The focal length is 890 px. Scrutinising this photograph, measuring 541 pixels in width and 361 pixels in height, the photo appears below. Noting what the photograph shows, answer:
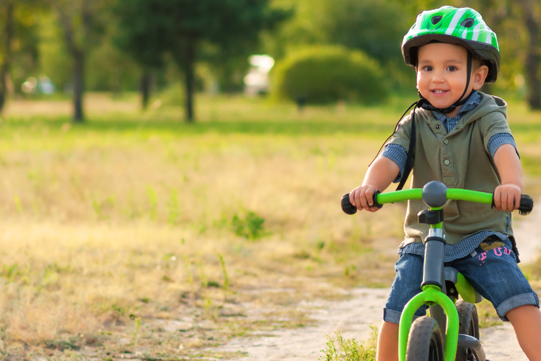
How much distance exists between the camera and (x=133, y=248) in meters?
8.09

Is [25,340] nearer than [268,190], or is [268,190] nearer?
[25,340]

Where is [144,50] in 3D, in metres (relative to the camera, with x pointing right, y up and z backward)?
(-4.20, 4.34, -30.19)

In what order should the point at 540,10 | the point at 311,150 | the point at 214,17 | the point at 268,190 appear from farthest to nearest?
the point at 540,10, the point at 214,17, the point at 311,150, the point at 268,190

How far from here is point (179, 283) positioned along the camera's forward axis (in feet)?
23.7

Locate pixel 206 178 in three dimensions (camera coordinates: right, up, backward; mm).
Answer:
(-857, 21, -12005)

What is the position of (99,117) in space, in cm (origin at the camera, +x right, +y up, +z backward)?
(-637, 233, -3380)

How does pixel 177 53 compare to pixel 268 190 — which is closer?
pixel 268 190

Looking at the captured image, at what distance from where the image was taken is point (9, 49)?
36910 millimetres

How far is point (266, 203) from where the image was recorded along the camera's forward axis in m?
10.5

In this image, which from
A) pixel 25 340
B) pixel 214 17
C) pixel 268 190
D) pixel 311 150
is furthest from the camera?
pixel 214 17

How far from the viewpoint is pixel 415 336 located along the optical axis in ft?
11.1

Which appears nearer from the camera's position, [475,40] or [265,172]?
[475,40]

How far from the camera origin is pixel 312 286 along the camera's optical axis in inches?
297

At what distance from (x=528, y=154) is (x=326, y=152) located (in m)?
4.27

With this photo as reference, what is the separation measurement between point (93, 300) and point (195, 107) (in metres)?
36.2

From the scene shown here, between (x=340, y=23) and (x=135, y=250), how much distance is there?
44036 millimetres

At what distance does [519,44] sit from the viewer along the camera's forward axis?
33778 mm

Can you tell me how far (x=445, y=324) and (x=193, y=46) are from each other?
27.3m

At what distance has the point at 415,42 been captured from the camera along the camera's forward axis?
3.81 metres

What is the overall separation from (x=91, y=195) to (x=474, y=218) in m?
7.49

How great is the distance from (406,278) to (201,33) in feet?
86.5

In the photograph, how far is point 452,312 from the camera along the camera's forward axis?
3.50 m
